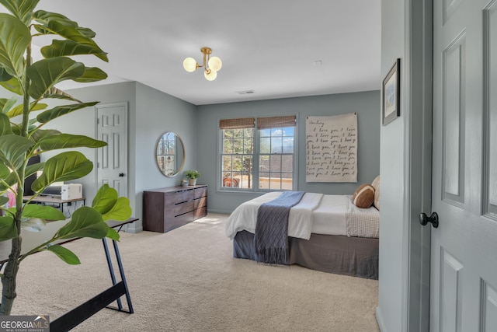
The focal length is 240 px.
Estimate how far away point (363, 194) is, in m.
2.918
